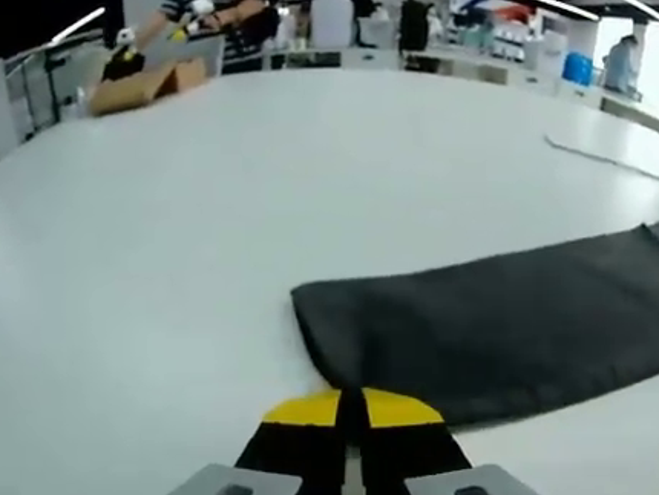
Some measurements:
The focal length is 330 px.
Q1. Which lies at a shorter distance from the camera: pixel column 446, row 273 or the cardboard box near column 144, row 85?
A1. Should be pixel column 446, row 273.

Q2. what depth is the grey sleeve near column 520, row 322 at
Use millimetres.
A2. It's roughly 143 mm from the lens.

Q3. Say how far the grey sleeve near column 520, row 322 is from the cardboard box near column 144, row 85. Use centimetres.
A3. It comes to 94.4 cm.

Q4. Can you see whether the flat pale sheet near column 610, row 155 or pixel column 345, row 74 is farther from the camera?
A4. Pixel column 345, row 74, it's more distant.

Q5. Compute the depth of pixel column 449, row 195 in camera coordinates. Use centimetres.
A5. Looks like 25.8 cm.

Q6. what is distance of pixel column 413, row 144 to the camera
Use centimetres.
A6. Pixel column 413, row 144 sits about 35.4 cm away.

